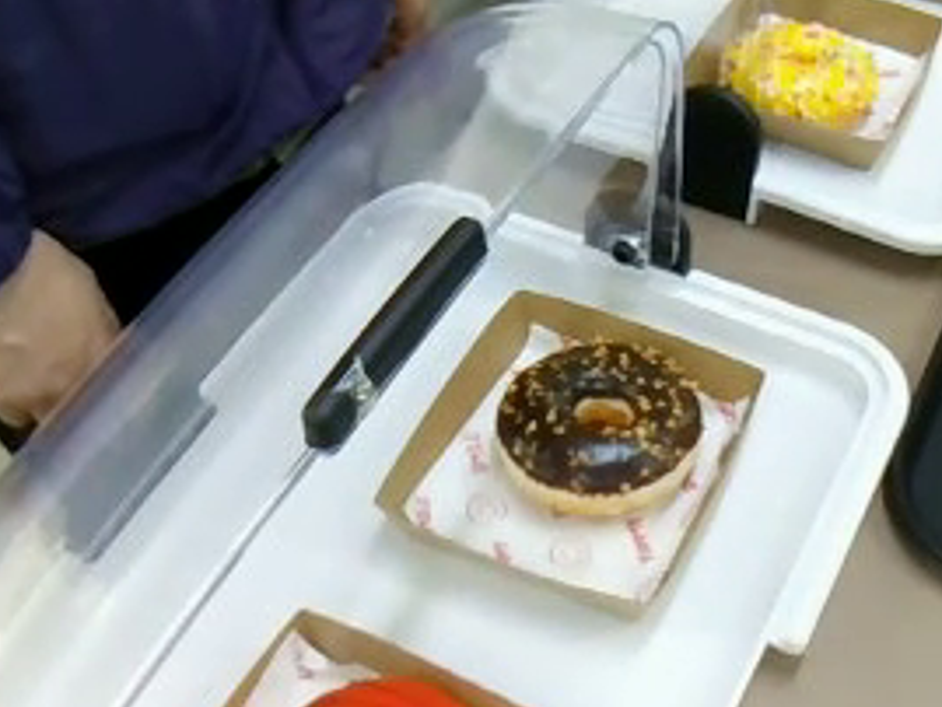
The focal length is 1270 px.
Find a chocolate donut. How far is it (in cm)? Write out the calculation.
Location: (600, 421)
Endpoints: (499, 428), (702, 428)
Size in pixels = 702 - 499 = 203 px
Real size ≈ 9.2 cm
Distance from the camera = focal length × real size / size in pixels = 1270 × 9.2 / 203 = 57.6 cm
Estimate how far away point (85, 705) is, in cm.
51.3
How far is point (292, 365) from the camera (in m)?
0.617
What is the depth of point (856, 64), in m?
0.734
